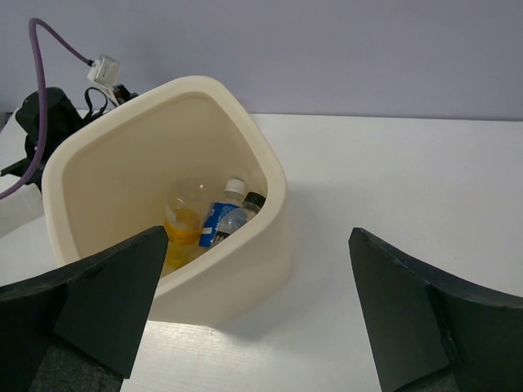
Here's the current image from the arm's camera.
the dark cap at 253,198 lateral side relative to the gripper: left
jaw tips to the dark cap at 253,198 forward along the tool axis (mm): 199
